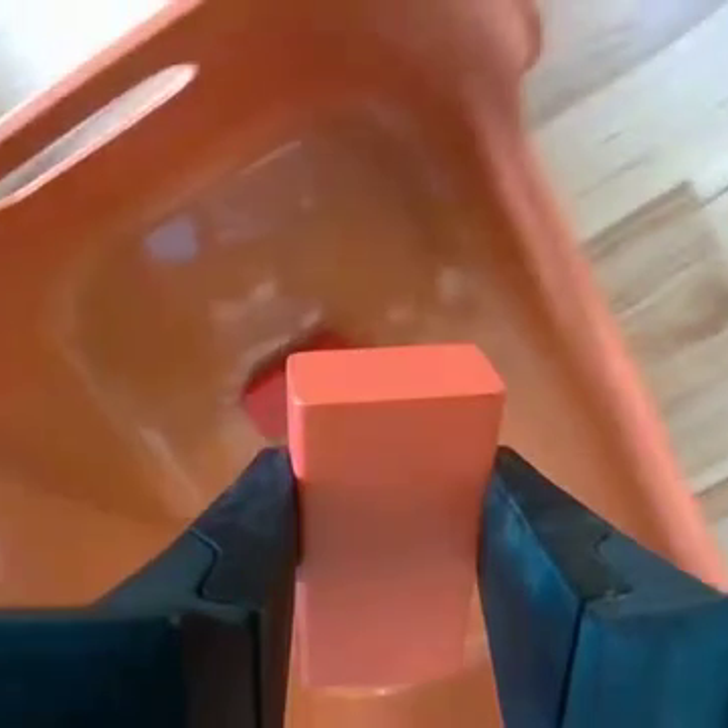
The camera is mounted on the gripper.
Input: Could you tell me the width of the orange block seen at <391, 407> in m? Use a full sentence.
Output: For the orange block seen at <391, 407>, the width is 0.025 meters.
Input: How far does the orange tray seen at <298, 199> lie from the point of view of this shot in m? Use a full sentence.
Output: The orange tray seen at <298, 199> is at a depth of 0.174 meters.
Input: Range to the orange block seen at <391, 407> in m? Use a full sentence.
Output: The orange block seen at <391, 407> sits 0.084 meters from the camera.
